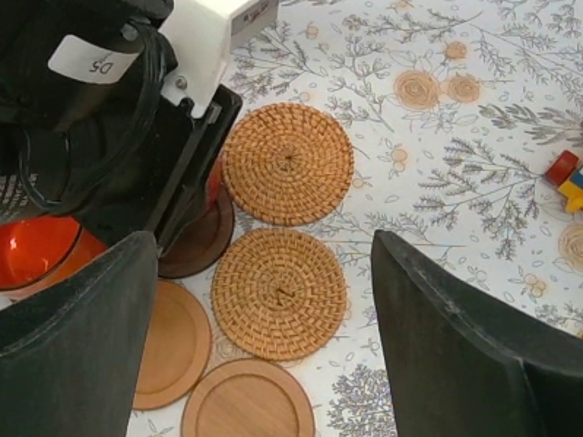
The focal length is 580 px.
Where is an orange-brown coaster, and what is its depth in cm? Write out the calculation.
Location: (288, 165)
Edges: (224, 165), (352, 165)
Size in the image = 352 − 224 = 128 px
Physical size ≈ 10.3 cm
Depth = focal length × physical size ÷ size in the image = 580 × 10.3 ÷ 128 = 46.7 cm
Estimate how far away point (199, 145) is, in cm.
29.0
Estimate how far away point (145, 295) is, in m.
0.14
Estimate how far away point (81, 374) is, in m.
0.09
